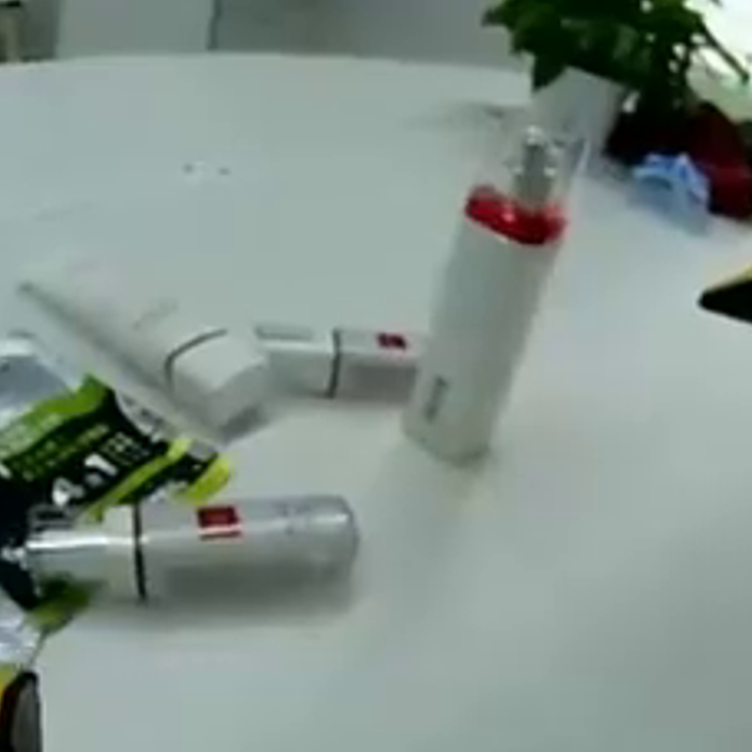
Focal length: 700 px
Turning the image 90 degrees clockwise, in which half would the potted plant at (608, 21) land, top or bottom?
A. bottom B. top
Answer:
A.
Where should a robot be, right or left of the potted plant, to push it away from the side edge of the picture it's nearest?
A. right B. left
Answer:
A.
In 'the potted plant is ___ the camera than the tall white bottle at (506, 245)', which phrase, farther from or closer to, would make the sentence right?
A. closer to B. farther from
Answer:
B.
